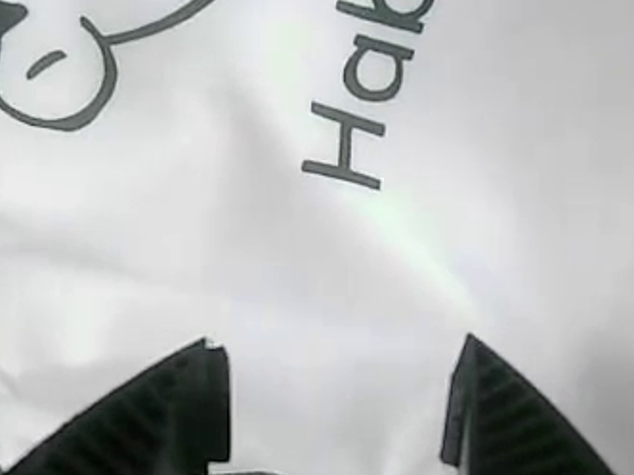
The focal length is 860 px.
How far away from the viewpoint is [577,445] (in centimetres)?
10.9

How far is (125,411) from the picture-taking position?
0.370 feet

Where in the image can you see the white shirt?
[407,151]

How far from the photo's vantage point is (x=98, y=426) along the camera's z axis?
10.9 cm

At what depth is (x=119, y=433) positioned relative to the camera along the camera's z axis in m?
0.108

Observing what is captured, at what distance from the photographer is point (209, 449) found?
126 millimetres
